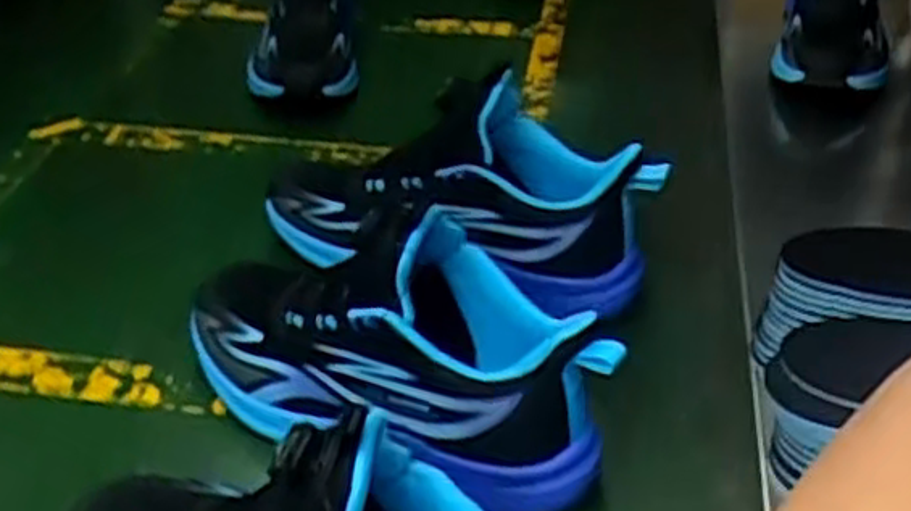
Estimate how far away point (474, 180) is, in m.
0.68
